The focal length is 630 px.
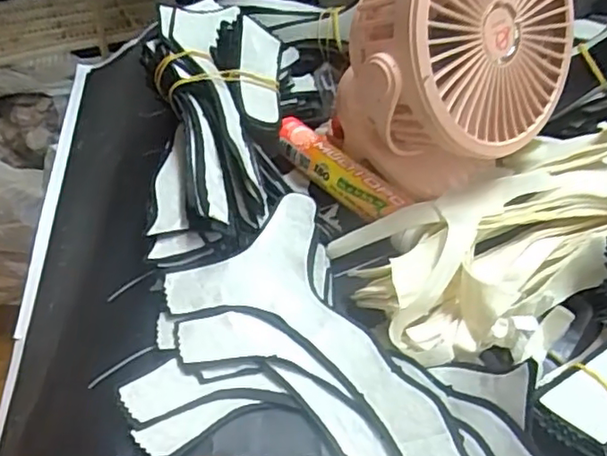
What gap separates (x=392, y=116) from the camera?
0.331 metres

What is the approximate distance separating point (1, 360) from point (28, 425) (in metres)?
0.879

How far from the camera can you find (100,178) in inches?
19.63

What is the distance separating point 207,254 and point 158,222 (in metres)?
0.035

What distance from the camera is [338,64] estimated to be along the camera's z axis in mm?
453

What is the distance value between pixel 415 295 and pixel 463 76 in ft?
0.370

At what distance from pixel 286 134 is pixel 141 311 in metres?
0.153

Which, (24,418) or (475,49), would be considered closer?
(475,49)

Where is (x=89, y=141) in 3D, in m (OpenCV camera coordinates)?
(-0.185, -0.075, 0.549)

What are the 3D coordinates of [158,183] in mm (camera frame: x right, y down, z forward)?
(-86, -26, 373)

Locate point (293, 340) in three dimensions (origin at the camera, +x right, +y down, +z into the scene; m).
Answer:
(-0.005, 0.056, 0.312)

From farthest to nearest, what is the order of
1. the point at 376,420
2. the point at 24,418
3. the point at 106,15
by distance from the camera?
the point at 106,15
the point at 24,418
the point at 376,420

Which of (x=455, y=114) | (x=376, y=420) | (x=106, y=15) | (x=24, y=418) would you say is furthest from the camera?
(x=106, y=15)

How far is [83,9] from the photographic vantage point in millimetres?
1186

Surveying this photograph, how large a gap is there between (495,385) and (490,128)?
0.136m

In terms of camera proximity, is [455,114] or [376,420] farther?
[455,114]

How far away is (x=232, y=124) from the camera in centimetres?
36.8

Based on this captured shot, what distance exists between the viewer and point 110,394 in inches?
11.95

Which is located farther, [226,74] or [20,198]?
[20,198]

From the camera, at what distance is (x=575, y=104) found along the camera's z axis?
0.432 m

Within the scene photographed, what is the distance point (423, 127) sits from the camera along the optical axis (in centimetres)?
32.4

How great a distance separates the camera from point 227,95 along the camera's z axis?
1.241 ft

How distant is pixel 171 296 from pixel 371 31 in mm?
170
